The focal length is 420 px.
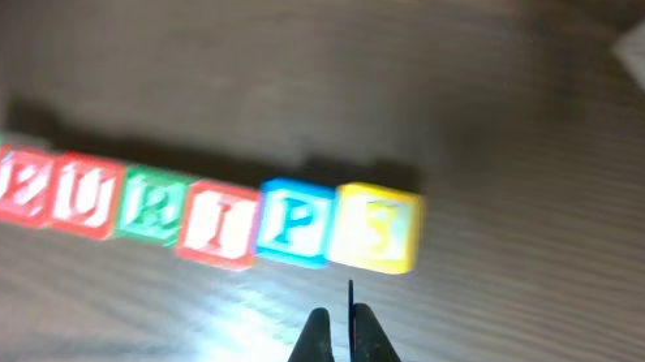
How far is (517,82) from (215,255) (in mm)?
147

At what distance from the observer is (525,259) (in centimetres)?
17.9

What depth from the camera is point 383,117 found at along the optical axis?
0.622 feet

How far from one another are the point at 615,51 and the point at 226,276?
198mm

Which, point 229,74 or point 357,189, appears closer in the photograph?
point 357,189

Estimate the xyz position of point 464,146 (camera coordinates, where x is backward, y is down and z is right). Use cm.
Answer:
(-18.4, -1.5, 6.2)

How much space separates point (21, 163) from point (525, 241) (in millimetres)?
218

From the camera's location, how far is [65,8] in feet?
0.702

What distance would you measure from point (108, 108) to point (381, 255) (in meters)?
0.150

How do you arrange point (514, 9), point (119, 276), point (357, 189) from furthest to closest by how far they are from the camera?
1. point (119, 276)
2. point (514, 9)
3. point (357, 189)

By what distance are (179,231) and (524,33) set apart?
0.168m

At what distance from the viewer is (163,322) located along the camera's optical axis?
201 millimetres

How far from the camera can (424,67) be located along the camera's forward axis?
0.617 feet

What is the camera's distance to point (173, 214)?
17.0 centimetres

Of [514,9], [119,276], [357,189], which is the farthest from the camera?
[119,276]

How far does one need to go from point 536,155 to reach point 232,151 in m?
0.135

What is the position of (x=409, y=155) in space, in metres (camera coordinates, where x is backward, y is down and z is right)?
(-0.187, -0.011, 0.039)

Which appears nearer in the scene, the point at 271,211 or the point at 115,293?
the point at 271,211

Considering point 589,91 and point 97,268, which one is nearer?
point 589,91

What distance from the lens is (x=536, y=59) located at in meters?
0.181

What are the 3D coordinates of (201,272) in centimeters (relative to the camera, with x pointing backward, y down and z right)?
(-19.9, 4.3, -5.7)

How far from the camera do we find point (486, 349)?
180 mm

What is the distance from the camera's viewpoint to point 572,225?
0.177 meters
